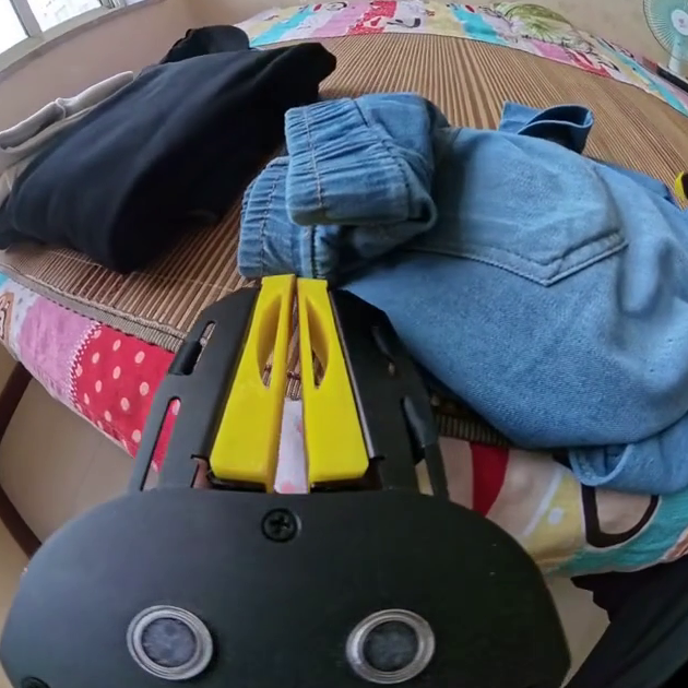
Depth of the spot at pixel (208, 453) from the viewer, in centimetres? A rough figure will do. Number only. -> 7
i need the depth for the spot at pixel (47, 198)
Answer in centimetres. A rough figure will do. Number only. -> 17
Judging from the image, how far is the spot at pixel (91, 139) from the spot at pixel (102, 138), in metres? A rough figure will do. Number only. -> 0.02
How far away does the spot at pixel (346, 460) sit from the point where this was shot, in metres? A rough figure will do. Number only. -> 0.07
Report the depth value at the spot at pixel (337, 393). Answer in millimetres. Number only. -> 82
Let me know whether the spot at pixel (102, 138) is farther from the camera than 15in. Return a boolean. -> False
